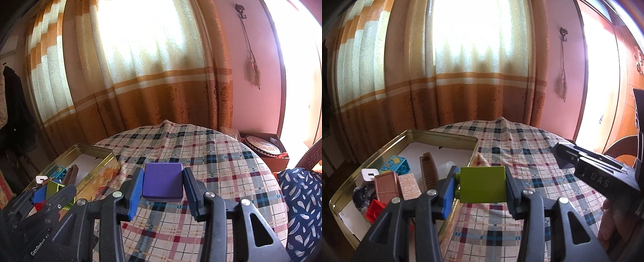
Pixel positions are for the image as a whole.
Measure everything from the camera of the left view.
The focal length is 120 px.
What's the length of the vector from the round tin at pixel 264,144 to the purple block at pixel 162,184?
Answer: That's roughly 0.734 m.
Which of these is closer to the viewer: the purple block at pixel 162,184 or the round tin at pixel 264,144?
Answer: the purple block
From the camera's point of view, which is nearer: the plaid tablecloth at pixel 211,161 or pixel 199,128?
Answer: The plaid tablecloth at pixel 211,161 sits closer.
